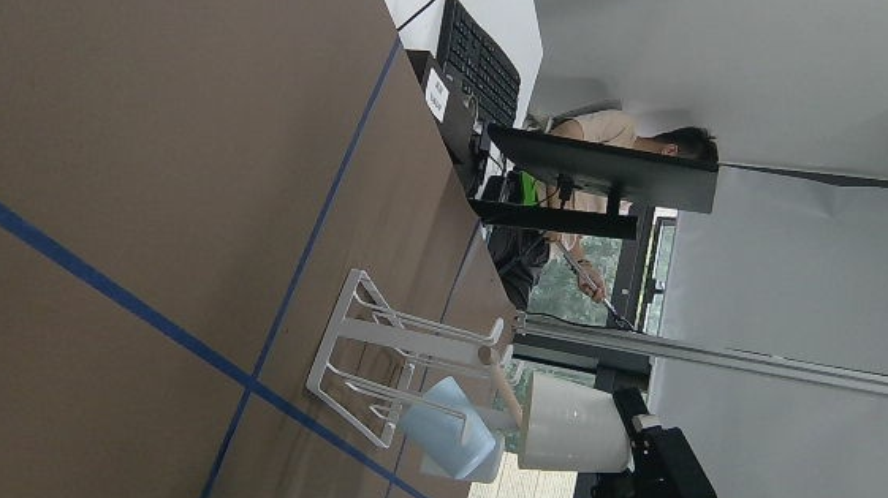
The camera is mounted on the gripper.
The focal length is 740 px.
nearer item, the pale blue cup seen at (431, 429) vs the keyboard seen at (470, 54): the pale blue cup
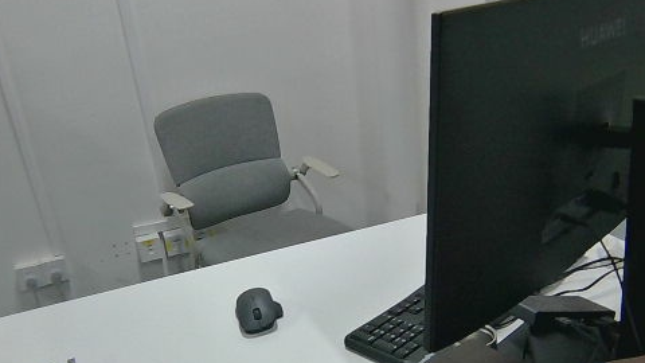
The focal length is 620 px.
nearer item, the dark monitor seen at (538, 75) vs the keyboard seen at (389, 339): the dark monitor
